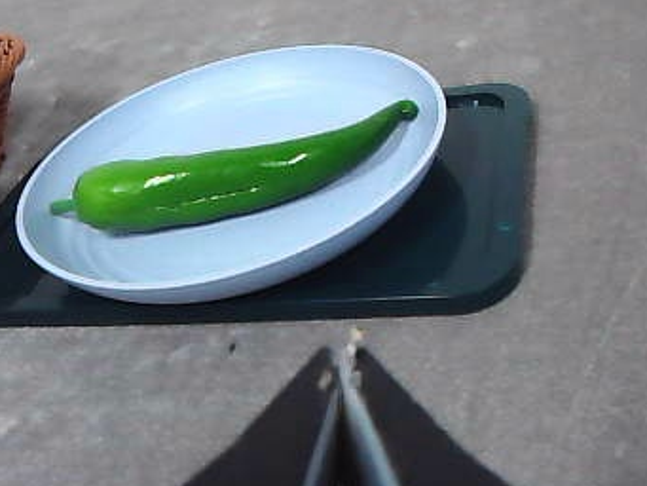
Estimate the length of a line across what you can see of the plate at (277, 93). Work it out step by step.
True span ≈ 18.9 cm
Edges: (23, 247), (444, 106)
Span in the image = √((444 − 23)² + (247 − 106)²) = 444 px
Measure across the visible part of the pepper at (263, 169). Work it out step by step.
True span ≈ 15.2 cm
Edges: (53, 214), (380, 145)
Span in the image = √((380 − 53)² + (214 − 145)²) = 334 px
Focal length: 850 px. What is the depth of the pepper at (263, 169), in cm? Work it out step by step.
Depth = focal length × true span ÷ span in the image = 850 × 15.2 ÷ 334 = 38.7 cm
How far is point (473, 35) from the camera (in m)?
0.503
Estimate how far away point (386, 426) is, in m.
0.101
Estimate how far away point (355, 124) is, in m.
0.395
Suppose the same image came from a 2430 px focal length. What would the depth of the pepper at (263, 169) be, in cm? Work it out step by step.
Depth = focal length × true span ÷ span in the image = 2430 × 15.2 ÷ 334 = 110.6 cm
